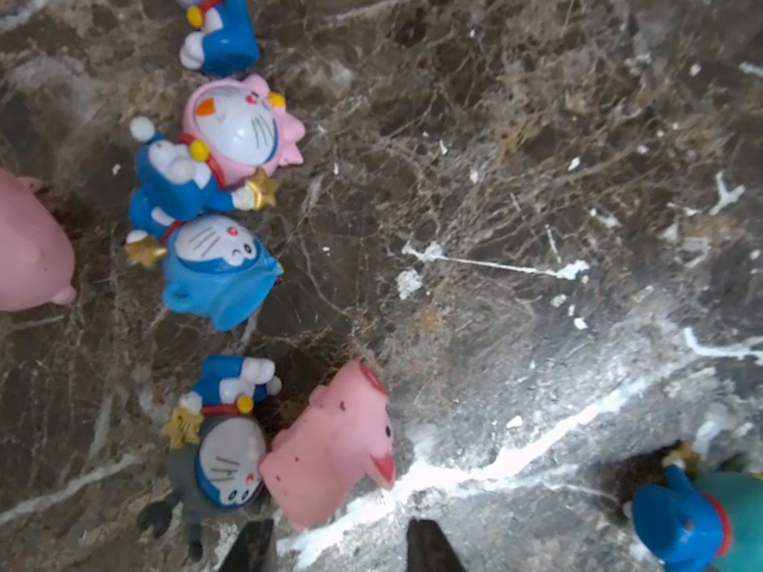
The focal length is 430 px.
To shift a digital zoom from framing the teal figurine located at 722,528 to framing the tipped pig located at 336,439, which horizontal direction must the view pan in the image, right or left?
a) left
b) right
a
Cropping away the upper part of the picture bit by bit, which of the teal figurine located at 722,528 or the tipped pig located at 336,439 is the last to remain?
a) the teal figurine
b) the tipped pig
a
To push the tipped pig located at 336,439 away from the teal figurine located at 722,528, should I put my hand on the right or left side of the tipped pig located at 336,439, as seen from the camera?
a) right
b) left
a
